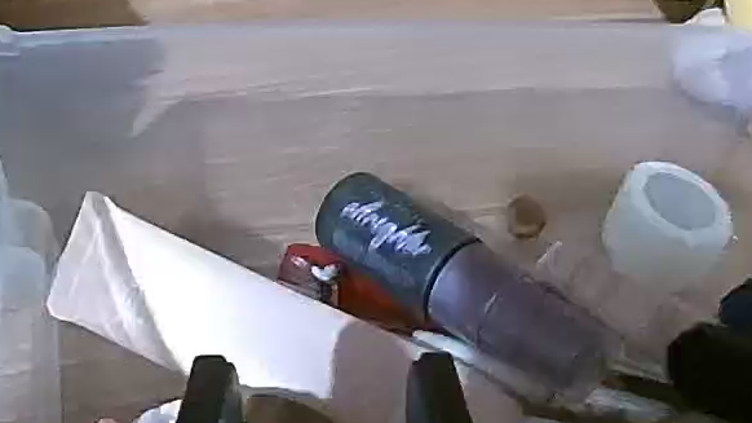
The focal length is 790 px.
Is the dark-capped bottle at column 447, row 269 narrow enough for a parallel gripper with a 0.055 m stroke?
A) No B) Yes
B) Yes
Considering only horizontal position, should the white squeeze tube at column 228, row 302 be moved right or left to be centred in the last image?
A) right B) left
A) right
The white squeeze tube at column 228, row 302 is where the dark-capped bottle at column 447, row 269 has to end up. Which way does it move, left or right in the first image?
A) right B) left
B) left
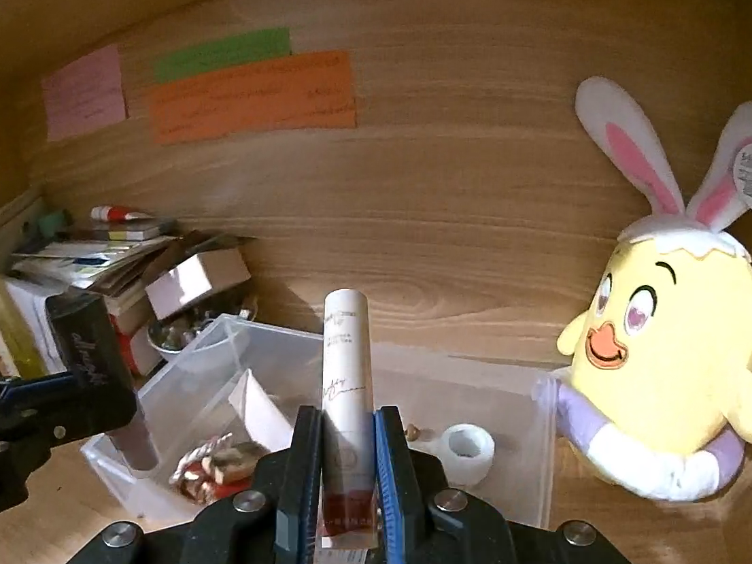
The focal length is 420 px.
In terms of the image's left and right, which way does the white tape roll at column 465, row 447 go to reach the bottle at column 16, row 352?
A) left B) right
A) left
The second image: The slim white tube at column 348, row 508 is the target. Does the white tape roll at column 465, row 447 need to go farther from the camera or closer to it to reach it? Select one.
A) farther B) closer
B) closer
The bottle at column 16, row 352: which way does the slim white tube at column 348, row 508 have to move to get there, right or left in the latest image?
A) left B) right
A) left
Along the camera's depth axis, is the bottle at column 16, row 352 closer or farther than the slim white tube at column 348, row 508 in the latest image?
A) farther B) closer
A) farther
